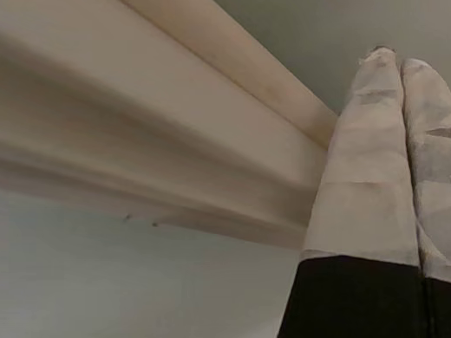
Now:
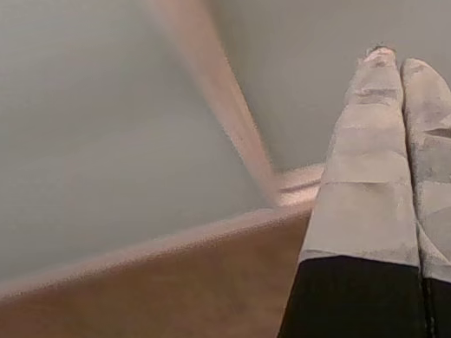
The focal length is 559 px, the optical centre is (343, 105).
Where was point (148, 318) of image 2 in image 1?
out of view
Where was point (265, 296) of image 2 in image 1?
out of view
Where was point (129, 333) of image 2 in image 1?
out of view
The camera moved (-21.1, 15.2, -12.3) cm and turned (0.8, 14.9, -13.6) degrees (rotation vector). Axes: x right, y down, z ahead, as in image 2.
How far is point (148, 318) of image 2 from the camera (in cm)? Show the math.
Match in image 1: out of view, so can't triangulate
Estimated depth ≈ 81.4 cm
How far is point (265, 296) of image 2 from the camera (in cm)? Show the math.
Match in image 1: out of view, so can't triangulate
Estimated depth ≈ 83.4 cm
